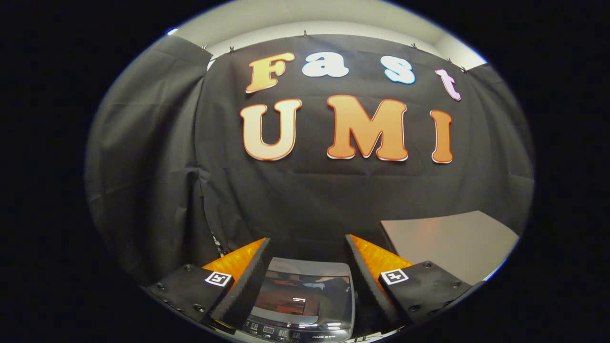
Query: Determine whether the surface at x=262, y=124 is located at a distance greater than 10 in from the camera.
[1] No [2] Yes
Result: 2
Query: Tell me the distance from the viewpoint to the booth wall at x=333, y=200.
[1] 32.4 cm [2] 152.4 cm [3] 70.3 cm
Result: 3
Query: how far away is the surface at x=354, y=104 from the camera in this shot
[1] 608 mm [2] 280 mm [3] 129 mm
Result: 1
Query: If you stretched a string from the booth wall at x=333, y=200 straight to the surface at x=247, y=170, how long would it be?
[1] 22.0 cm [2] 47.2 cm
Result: 2
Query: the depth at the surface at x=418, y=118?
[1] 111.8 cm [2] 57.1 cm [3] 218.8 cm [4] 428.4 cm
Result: 2
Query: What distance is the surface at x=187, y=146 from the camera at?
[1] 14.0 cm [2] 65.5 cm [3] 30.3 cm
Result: 2
